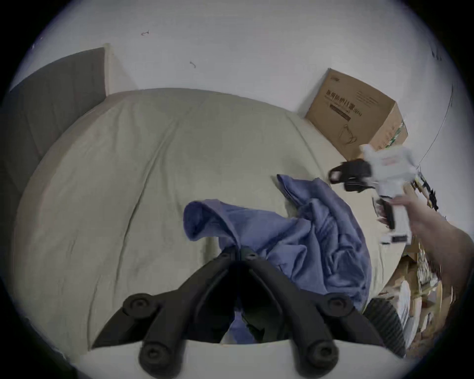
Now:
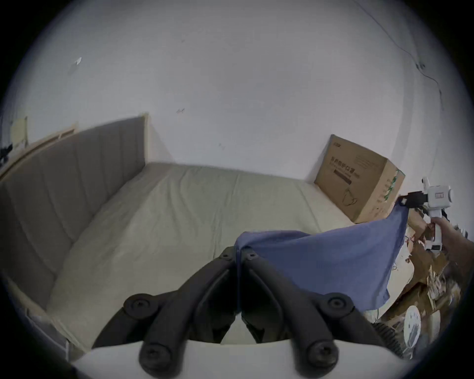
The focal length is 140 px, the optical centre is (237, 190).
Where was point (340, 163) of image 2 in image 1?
[338, 98]
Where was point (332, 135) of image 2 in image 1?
[329, 69]
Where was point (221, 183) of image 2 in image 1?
[188, 100]
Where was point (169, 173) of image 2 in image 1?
[128, 99]
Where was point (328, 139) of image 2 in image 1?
[324, 72]
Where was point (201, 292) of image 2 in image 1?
on the gripper
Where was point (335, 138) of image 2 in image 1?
[333, 72]
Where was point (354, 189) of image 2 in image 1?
[353, 127]
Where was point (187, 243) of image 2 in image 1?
[121, 161]
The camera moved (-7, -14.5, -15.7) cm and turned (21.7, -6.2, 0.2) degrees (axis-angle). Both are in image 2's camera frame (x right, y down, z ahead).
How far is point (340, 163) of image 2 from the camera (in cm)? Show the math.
In image 1: (338, 98)
Lens distortion: too large to triangulate
Depth by eye ≈ 92.1 cm
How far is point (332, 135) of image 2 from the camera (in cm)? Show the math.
In image 1: (329, 69)
Lens distortion: too large to triangulate
Depth by eye ≈ 101.7 cm
